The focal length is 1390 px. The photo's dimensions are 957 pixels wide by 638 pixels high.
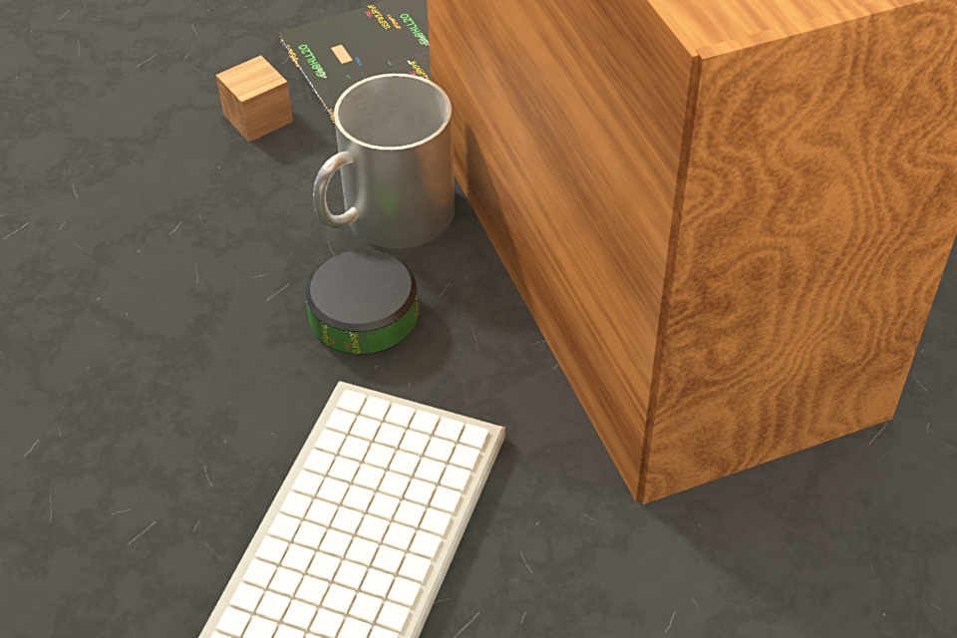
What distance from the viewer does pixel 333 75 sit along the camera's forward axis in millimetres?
1266

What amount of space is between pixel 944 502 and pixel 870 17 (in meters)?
0.404

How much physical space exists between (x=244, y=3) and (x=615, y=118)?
0.668 m

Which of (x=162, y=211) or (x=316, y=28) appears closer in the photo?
(x=162, y=211)

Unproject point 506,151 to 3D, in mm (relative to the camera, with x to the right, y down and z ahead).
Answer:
(21, -123, 1019)

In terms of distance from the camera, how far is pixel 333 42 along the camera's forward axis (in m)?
1.298

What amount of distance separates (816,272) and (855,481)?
0.204 meters

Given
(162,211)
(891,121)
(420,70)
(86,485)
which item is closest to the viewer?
(891,121)

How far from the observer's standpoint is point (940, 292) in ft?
3.579

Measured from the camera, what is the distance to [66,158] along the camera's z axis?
120.9cm

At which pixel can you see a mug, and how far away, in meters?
(396, 177), 1.072 meters

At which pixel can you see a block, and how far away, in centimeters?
(254,98), 119.3 centimeters

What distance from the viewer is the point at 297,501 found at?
0.948m

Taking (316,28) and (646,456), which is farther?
(316,28)

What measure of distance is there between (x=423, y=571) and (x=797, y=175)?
35.5 centimetres

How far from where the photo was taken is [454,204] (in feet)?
3.768

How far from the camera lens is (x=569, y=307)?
3.222 feet

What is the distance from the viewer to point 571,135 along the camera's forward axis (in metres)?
0.875

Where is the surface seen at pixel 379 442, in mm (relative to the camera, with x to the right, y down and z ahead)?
(-70, 87, 982)
